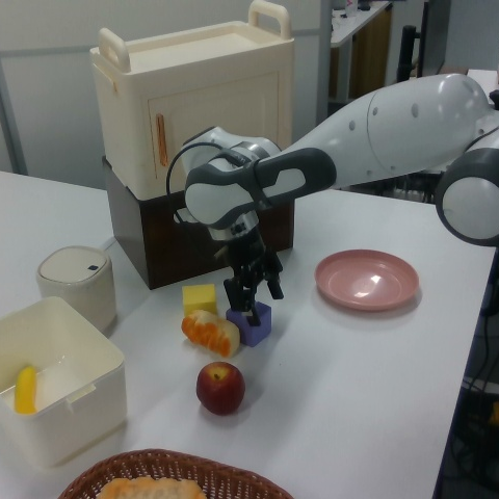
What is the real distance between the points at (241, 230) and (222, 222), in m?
0.129
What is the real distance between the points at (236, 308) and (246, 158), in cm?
27.6
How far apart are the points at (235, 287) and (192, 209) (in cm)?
19.4
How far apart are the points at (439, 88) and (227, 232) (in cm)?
43.7
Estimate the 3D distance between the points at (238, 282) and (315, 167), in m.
0.323
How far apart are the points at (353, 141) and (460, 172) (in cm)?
15.2
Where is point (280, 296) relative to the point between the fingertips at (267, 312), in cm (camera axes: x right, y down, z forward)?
2.7, -2.6, 2.5
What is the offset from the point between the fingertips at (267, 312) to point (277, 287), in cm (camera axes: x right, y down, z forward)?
2.0, -4.4, 1.8
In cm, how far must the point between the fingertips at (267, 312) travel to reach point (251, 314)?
6.2
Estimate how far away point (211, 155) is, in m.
1.013
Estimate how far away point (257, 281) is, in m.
1.101
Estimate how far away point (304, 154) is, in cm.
79.5
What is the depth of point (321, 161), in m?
0.787
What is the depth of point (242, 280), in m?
1.087
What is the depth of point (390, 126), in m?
0.731
